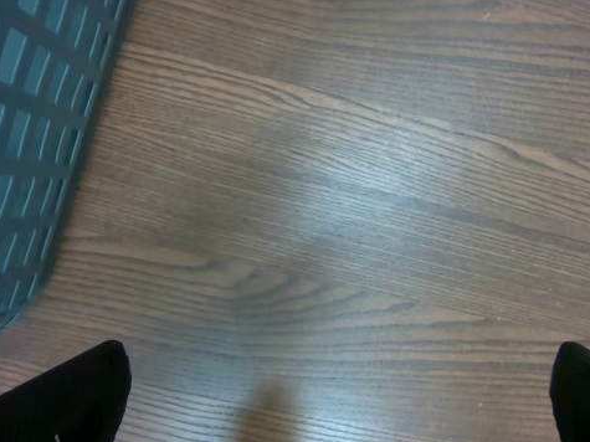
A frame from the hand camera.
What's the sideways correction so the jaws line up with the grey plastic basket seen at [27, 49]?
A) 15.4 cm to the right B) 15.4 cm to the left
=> B)
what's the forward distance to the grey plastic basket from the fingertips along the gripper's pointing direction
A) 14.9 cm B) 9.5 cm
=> A)
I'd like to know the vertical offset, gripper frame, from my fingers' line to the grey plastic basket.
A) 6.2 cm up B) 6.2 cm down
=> A)
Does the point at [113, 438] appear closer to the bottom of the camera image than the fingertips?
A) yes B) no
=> A)
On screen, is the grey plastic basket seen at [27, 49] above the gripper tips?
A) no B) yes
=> B)
